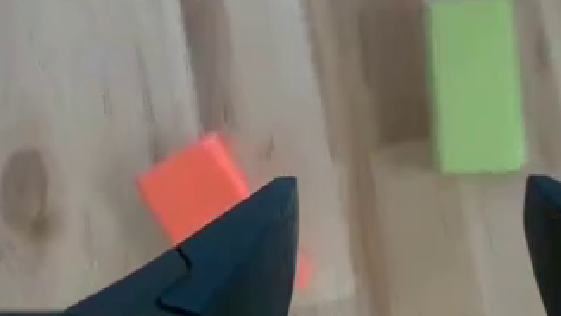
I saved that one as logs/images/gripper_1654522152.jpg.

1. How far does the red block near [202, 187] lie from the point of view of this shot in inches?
Approximately 7.7 inches.
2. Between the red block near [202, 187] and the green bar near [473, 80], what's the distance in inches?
Approximately 3.9 inches.
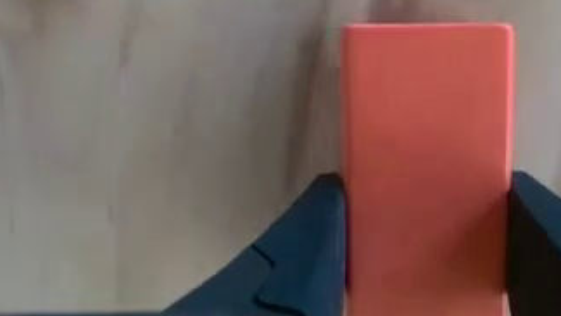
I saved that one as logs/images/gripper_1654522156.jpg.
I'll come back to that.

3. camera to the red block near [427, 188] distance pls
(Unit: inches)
It's 3.7 inches away.
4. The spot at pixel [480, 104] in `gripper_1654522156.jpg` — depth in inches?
About 3.6 inches from the camera.
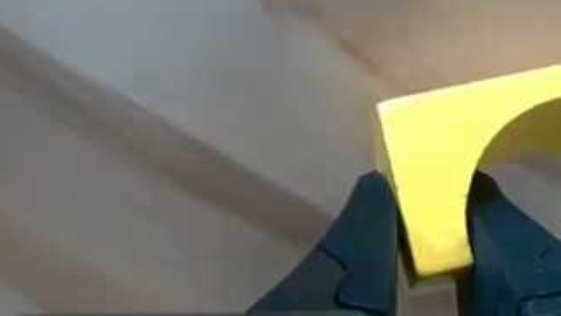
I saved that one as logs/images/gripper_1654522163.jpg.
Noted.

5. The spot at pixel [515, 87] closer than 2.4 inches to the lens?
no
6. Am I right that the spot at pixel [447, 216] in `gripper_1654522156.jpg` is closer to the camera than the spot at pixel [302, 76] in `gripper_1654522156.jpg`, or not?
yes
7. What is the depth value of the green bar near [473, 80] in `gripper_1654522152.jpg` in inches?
The depth is 7.3 inches.
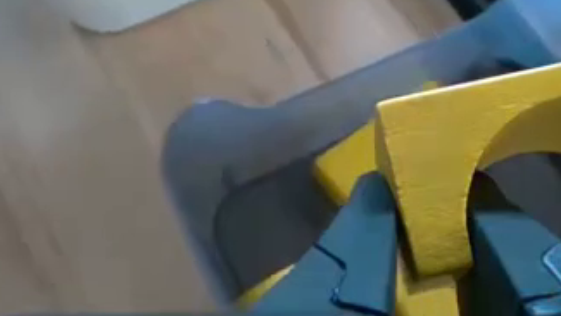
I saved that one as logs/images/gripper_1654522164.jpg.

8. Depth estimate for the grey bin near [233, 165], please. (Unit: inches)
Depth: 10.9 inches.
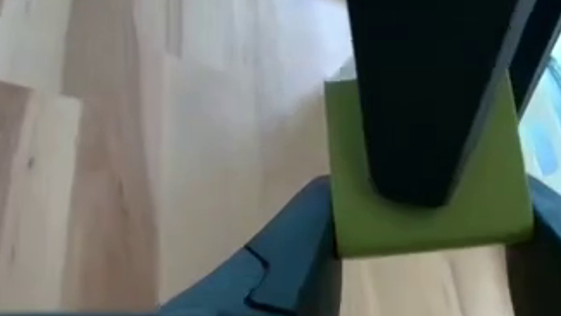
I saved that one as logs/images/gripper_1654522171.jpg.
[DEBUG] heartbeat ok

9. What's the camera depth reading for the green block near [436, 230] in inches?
Approximately 3.2 inches.
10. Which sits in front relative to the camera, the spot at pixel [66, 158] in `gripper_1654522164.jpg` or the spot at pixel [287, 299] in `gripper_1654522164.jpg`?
That would be the spot at pixel [287, 299] in `gripper_1654522164.jpg`.
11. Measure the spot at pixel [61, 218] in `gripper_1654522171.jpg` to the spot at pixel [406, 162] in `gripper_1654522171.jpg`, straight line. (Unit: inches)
approx 9.3 inches
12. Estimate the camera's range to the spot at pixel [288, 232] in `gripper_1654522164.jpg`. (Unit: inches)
It's 10.5 inches away.
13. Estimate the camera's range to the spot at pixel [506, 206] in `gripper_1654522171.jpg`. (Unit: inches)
Somewhere near 3.2 inches.
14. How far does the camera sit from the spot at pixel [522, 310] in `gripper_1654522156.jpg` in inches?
About 3.3 inches.
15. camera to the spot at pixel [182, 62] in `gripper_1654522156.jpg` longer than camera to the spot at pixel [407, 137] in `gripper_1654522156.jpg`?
yes
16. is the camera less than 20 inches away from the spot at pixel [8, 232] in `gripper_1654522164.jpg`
yes
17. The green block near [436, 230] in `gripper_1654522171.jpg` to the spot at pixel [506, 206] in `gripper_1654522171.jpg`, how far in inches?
The distance is about 0.4 inches.
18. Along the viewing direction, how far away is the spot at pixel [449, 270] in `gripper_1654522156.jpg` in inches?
The depth is 3.8 inches.
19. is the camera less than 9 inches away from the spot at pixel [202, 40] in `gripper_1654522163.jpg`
yes
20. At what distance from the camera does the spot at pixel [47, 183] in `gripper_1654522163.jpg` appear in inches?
Maybe 6.0 inches.
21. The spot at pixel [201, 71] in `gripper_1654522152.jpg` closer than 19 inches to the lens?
yes
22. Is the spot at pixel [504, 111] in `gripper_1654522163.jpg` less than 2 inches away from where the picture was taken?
no
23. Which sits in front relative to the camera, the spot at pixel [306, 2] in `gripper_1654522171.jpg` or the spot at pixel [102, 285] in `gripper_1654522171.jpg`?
The spot at pixel [102, 285] in `gripper_1654522171.jpg` is nearer the lens.
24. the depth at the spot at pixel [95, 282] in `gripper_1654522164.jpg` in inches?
Somewhere near 10.0 inches.
